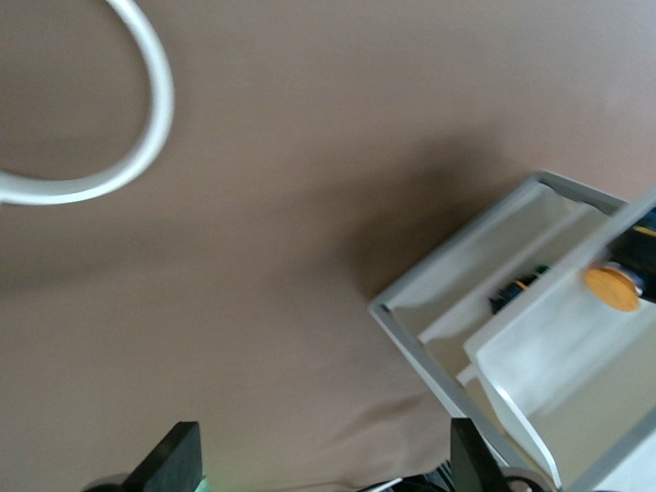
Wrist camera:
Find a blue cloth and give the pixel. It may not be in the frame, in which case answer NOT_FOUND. NOT_FOUND
